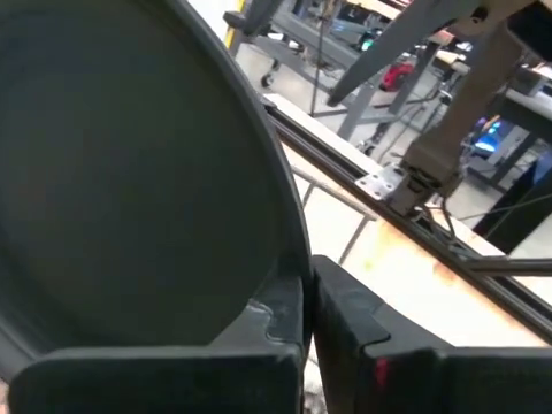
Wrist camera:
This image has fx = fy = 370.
<question>What's the spatial distance between pixel (x=102, y=106) and pixel (x=515, y=221)?
A) 552 mm B) 1144 mm C) 1647 mm D) 795 mm</question>
<answer>B</answer>
<question>What's the spatial distance between pixel (x=431, y=227) and pixel (x=112, y=18)?
A) 1791 mm B) 1043 mm C) 608 mm D) 354 mm</question>
<answer>C</answer>
<question>What's the spatial distance between pixel (x=196, y=162) and pixel (x=464, y=314)?
A) 505 mm B) 857 mm</question>
<answer>A</answer>
